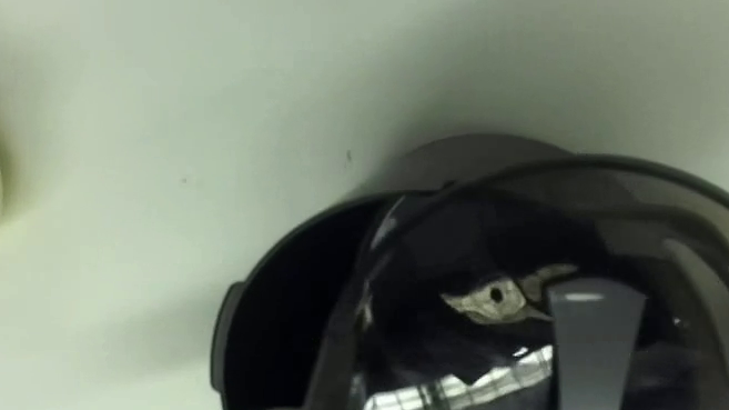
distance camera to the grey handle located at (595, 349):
17 centimetres
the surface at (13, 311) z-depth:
33 centimetres
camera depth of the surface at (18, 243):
31 centimetres
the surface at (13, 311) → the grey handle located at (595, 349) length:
24 centimetres
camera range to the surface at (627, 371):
17 centimetres
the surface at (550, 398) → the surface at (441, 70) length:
11 centimetres
